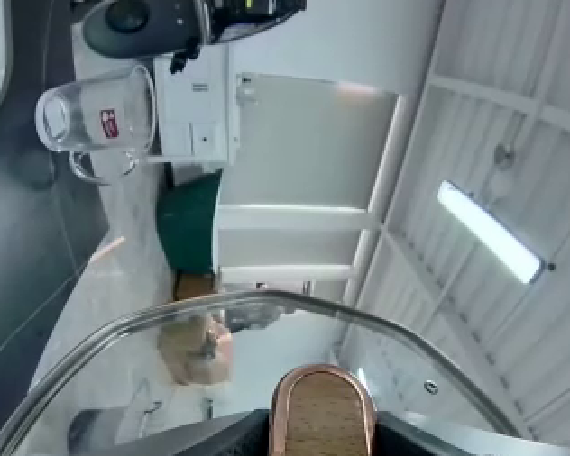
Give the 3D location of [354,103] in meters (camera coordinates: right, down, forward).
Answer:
(0.740, -1.410, 2.938)

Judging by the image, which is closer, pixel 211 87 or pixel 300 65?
pixel 211 87

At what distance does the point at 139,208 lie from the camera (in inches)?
88.51

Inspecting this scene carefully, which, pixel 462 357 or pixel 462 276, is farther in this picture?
pixel 462 276

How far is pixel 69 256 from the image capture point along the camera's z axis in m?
0.27

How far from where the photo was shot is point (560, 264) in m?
1.28

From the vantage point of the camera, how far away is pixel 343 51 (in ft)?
8.51

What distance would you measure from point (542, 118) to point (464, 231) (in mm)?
1246

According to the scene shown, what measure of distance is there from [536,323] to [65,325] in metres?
2.93

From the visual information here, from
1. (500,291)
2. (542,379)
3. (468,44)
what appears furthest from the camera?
(468,44)

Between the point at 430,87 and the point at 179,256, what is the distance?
10.552ft

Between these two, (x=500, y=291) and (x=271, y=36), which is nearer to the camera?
(x=500, y=291)

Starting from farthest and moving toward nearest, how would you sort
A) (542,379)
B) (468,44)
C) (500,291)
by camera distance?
(468,44)
(500,291)
(542,379)

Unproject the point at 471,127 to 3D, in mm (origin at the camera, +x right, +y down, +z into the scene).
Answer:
(1703, -1017, 2211)

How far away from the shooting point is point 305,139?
122.59 inches

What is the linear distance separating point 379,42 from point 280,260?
2985mm

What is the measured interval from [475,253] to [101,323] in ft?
9.70

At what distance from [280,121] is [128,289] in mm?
2216

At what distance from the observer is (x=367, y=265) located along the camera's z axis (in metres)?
4.10

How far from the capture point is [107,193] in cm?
169.2

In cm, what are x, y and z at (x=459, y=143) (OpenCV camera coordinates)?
(167.8, -89.9, 238.9)

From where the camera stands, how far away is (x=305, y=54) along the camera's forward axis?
259.4 cm

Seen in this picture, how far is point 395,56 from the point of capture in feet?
8.61
